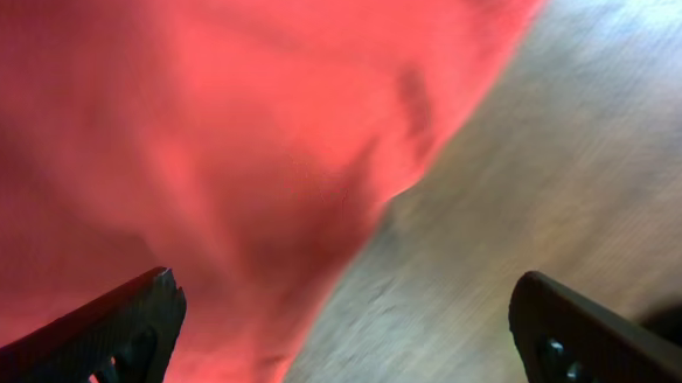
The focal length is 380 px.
measured depth of the spot at column 556, row 359 (cm) = 8.3
the spot at column 577, row 216 z-depth (cm) = 13.0
the spot at column 109, row 255 distance from lens (cm) = 12.9
